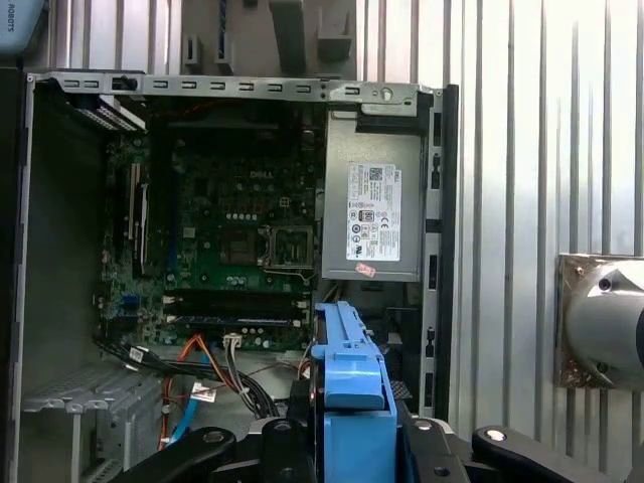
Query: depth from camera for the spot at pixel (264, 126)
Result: 320 mm
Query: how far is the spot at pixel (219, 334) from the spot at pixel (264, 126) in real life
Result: 237 mm
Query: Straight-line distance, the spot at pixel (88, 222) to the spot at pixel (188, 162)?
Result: 125 mm
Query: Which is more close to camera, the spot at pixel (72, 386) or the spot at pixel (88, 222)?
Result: the spot at pixel (72, 386)
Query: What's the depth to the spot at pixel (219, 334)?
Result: 440 mm
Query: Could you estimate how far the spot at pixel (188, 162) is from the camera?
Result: 459 mm
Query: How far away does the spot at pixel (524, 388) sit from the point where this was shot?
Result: 481 mm
